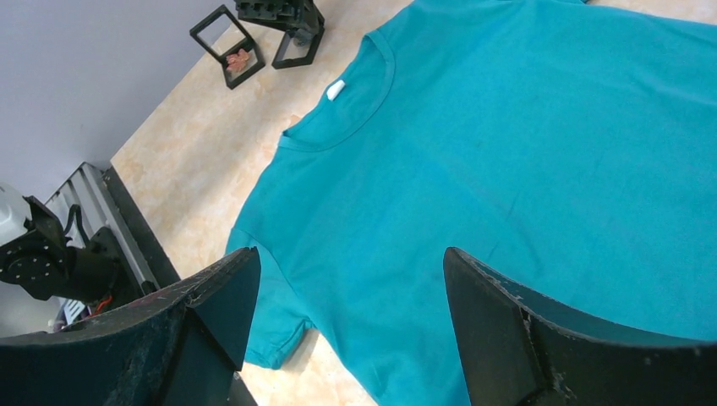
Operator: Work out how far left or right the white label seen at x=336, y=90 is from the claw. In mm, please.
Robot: Around 23 mm left.
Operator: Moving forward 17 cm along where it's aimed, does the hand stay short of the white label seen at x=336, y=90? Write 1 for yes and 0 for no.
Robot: 1
